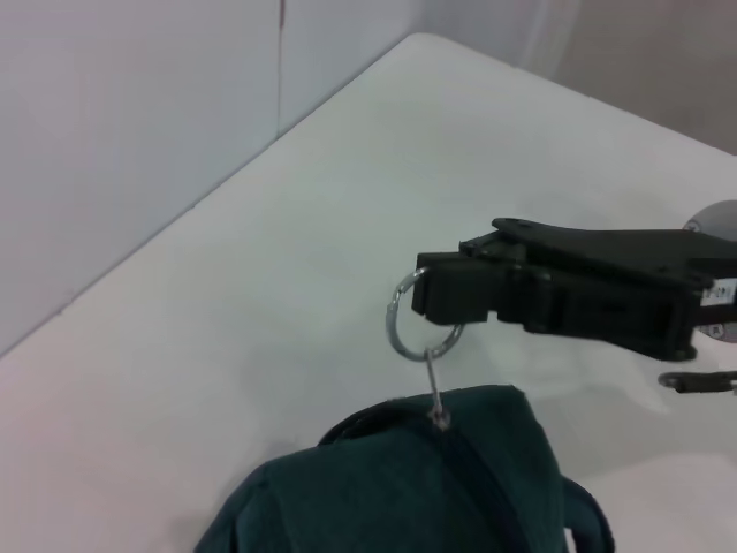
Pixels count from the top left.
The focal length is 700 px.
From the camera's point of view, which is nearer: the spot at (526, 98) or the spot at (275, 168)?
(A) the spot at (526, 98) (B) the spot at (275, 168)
(B)
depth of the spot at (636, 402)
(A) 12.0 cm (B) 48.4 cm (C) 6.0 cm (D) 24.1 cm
(B)
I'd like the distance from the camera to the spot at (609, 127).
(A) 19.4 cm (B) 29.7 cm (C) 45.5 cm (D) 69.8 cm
(D)
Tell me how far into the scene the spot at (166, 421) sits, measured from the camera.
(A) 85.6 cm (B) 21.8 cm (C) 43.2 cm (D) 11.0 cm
(C)
